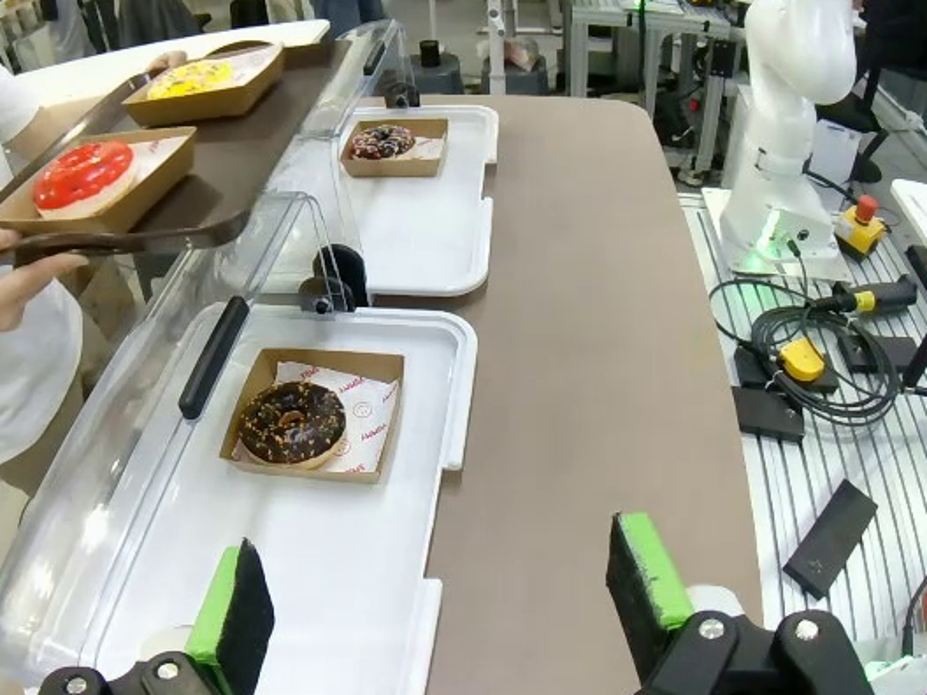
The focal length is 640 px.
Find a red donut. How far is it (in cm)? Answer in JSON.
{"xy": [74, 181], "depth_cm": 42.2}
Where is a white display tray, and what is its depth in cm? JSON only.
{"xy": [343, 546], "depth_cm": 48.0}
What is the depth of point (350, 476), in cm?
50.5
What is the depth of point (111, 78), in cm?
146.1
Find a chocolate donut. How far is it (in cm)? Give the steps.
Position in the image: (294, 427)
Opposite edges: (239, 425), (344, 425)
Span in pixels = 344 - 239 = 105 px
Actual span ≈ 9.2 cm
Depth = focal length · actual span / span in pixels = 640 · 9.2 / 105 = 56.1 cm
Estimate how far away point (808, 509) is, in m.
0.599
